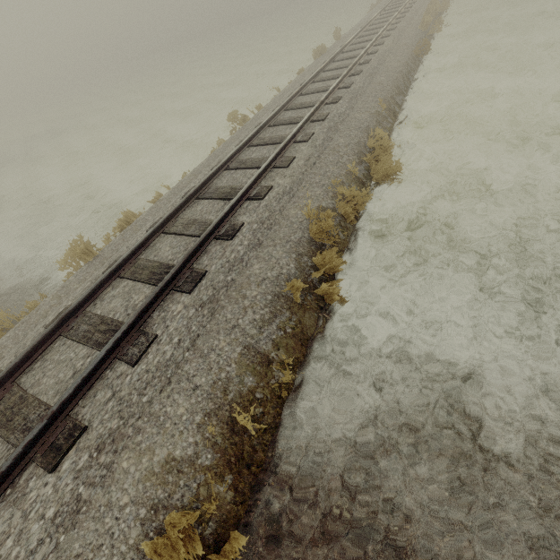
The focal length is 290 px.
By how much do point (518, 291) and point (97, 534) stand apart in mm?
6277

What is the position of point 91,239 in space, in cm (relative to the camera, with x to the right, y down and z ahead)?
(-612, -131, 933)

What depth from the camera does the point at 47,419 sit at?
3616 millimetres

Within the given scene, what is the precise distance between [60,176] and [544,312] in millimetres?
20647

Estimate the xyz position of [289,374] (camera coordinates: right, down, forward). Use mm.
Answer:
(144, 1362, 4134)

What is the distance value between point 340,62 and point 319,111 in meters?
6.08

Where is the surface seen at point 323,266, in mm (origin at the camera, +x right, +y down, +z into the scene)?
(767, -237, 5105)

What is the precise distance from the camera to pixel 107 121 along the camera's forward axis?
941 inches

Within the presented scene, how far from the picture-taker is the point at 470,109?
9.55 metres

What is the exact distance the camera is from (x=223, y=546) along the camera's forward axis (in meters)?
3.02

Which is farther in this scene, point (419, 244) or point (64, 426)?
point (419, 244)

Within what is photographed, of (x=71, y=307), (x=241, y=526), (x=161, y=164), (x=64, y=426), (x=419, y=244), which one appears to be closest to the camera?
(x=241, y=526)

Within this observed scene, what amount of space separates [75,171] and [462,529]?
20.3m

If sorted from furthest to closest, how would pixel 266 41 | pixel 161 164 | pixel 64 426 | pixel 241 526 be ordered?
pixel 266 41
pixel 161 164
pixel 64 426
pixel 241 526

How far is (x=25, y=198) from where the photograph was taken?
571 inches

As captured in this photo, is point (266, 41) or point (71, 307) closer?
point (71, 307)

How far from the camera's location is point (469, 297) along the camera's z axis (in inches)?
180

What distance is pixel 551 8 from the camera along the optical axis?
49.1ft

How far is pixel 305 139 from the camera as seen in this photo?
8.07 m

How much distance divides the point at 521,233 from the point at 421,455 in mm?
4488

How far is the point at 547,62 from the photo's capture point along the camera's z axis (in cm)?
1067

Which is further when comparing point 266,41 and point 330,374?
point 266,41
